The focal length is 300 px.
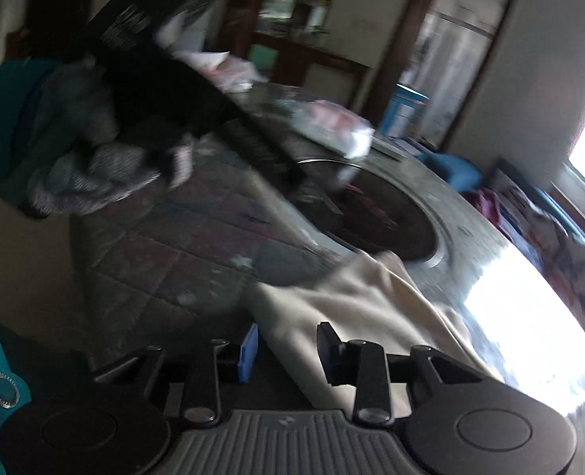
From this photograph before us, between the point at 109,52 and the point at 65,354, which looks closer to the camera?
the point at 109,52

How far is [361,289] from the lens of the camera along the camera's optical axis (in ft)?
0.77

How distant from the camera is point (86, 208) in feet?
0.49

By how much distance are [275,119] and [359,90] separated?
2.17 meters

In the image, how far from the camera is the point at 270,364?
0.594 feet

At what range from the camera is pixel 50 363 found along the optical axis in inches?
4.91

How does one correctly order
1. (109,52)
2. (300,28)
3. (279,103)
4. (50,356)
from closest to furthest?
1. (109,52)
2. (50,356)
3. (279,103)
4. (300,28)

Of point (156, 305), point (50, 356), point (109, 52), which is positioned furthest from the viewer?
point (156, 305)

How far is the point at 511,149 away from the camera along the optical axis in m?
1.52

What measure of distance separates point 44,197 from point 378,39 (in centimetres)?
270.4

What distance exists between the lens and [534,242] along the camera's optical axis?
1.30 metres

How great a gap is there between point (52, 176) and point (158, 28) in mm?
96

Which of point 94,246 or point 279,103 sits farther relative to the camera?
point 279,103

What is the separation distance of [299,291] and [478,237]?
1.362 feet

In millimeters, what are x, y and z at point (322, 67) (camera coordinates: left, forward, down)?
(-291, 2501, -1631)

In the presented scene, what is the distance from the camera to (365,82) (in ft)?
7.45

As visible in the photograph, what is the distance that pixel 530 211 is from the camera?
1.33 meters

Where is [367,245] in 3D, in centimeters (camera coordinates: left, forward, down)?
(-8.4, 32.5, 0.8)

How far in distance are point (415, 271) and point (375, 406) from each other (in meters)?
0.28

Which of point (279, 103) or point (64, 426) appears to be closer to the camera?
point (64, 426)

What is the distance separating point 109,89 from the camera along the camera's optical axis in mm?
118

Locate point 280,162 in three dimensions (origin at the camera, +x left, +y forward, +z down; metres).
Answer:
(0.006, 0.143, -0.037)

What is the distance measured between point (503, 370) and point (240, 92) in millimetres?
717
